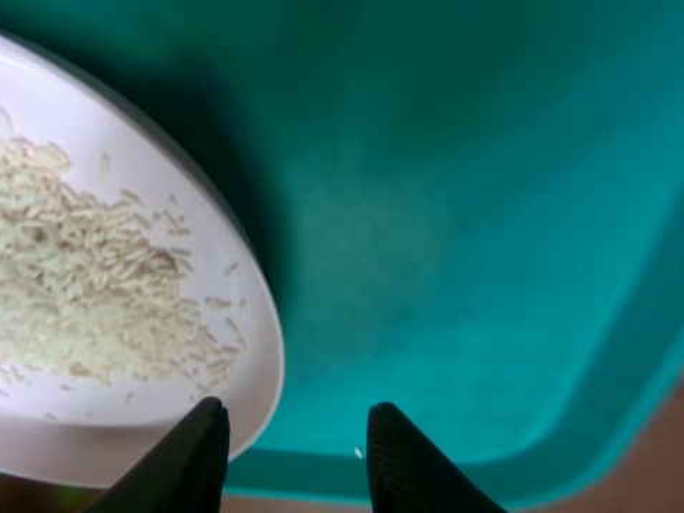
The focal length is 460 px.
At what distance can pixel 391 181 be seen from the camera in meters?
0.125

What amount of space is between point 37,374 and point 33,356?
0.034 feet

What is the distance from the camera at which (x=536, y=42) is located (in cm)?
10.4

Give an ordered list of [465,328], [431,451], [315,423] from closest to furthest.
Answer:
1. [431,451]
2. [465,328]
3. [315,423]

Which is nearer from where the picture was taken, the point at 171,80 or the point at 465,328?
the point at 171,80

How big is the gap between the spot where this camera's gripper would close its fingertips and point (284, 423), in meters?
0.104

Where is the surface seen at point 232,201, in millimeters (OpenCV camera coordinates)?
(-31, -16, 129)

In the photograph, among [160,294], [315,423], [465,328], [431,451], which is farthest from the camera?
[315,423]

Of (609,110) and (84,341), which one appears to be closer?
(609,110)

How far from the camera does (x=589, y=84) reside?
11.0 centimetres

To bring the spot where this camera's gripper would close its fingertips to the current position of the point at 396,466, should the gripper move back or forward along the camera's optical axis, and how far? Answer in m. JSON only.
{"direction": "back", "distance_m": 0.023}

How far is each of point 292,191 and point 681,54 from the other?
0.092 metres

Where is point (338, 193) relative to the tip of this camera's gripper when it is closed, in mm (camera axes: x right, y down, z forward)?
(8, -51, 32)

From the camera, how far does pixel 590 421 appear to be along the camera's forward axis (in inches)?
6.75

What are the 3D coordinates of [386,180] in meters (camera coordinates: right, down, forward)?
(0.012, -0.020, 0.124)

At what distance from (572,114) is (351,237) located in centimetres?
6.2

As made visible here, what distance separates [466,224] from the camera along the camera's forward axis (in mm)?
132

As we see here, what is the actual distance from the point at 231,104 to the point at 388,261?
6.3cm

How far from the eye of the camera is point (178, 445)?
2.73 inches

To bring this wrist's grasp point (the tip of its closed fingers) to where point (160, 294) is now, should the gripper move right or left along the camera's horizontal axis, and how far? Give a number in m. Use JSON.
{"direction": "left", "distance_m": 0.044}

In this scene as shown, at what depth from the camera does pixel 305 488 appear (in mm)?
208

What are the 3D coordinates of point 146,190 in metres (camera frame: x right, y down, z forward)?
(-0.050, -0.017, 0.113)

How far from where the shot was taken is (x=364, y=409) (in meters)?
0.183

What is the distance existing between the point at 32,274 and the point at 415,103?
0.382ft

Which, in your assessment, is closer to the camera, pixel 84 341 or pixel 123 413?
pixel 84 341

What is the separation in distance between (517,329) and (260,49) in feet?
0.380

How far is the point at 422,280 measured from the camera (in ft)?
0.472
